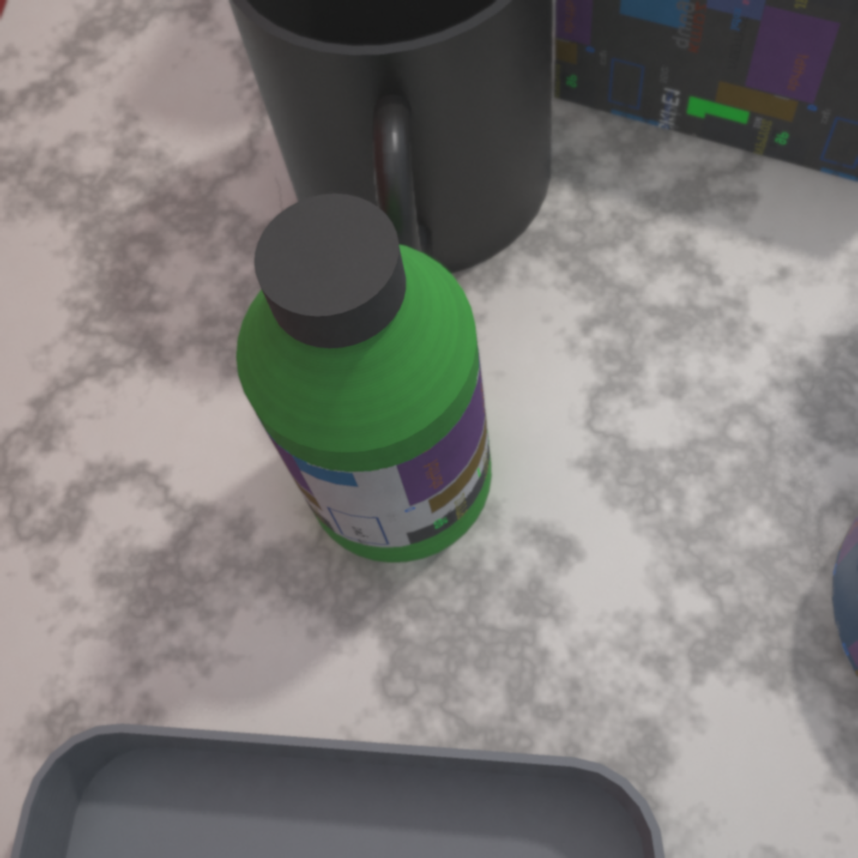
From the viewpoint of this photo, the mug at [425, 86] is 0.264 m away.
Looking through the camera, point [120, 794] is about 0.278 m away.
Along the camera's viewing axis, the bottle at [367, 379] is 0.219 m out.
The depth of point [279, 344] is 0.221 m.
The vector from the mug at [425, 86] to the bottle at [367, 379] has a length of 0.091 m.
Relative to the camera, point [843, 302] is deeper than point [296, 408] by 0.097 m.
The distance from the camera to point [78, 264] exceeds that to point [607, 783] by 0.109 m.
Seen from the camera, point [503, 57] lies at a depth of 0.269 m.
